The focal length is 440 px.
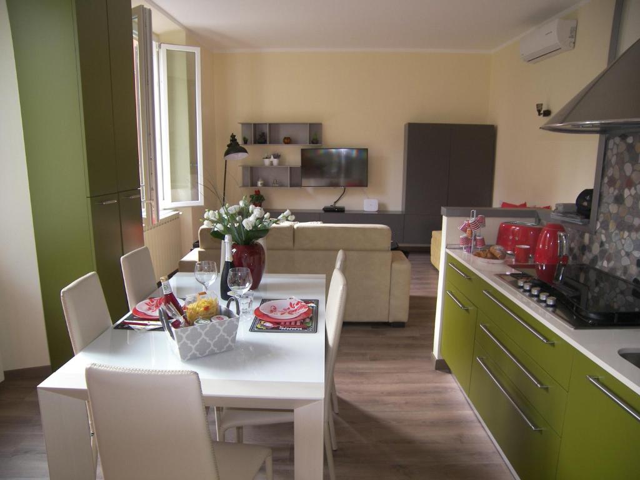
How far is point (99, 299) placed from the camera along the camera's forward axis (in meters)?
1.78

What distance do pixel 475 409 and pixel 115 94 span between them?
115 inches

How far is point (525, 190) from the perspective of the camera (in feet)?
17.5

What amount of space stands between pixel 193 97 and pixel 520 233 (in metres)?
3.79

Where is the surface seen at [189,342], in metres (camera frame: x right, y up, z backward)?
(-0.42, -0.33, -1.41)

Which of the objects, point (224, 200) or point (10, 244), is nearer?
point (10, 244)

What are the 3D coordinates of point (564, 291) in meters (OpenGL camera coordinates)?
(0.99, -0.21, -1.77)

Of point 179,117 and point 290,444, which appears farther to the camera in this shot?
point 179,117

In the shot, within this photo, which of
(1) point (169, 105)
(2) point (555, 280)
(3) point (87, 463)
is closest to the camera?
(3) point (87, 463)

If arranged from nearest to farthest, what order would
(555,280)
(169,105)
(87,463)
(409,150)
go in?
(87,463) < (555,280) < (169,105) < (409,150)

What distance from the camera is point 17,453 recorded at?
208 cm

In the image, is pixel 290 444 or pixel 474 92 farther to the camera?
pixel 474 92

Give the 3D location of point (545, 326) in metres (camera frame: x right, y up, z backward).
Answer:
(0.84, -0.32, -1.62)

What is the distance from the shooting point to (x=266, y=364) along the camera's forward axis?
4.68ft

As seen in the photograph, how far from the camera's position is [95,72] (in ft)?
8.63

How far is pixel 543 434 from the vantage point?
1.64 metres

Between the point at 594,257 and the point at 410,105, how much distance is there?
4713mm

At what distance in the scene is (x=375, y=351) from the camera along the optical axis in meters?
3.22

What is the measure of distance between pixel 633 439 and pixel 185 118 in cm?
477

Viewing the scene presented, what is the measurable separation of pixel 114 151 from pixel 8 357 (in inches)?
57.2

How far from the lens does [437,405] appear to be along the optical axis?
254 cm

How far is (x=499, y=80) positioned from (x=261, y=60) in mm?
3383

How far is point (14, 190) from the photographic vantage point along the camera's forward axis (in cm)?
258
